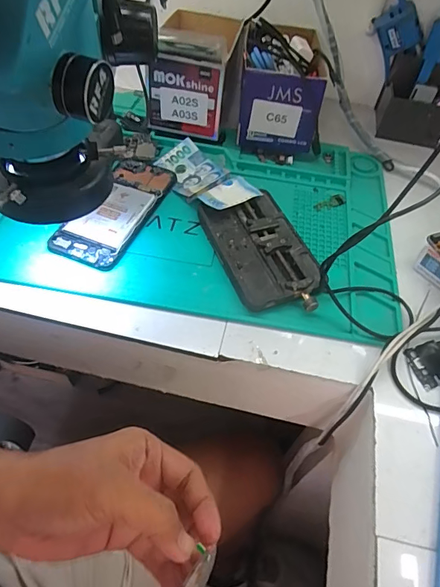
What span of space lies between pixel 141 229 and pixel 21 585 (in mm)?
361

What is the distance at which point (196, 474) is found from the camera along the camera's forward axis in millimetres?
296

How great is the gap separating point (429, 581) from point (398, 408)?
608 millimetres

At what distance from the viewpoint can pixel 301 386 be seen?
15.36 inches

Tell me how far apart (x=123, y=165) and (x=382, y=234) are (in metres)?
0.313

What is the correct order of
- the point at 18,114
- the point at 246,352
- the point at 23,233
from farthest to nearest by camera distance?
the point at 23,233 → the point at 246,352 → the point at 18,114

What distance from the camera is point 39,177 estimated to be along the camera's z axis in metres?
0.304

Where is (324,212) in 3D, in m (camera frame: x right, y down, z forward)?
(0.126, -0.097, 0.498)

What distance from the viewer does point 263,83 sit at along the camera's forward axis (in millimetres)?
476

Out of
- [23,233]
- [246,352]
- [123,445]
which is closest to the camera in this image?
[123,445]

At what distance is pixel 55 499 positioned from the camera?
0.810 ft

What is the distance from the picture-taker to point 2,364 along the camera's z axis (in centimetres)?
110.7

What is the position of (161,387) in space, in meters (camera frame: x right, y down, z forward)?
(-0.063, 0.102, 0.460)

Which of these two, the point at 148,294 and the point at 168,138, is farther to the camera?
the point at 168,138

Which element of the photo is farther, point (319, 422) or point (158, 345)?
point (319, 422)

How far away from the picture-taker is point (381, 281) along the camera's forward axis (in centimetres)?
43.8

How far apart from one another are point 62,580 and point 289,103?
564mm

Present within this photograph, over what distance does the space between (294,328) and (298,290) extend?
0.036 metres

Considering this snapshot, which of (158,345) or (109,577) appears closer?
(158,345)

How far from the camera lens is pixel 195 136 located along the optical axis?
0.535m

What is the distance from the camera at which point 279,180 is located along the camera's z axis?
0.520 metres

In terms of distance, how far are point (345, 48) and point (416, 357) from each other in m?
0.476

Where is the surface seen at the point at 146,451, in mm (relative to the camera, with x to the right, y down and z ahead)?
(-50, 108, 293)
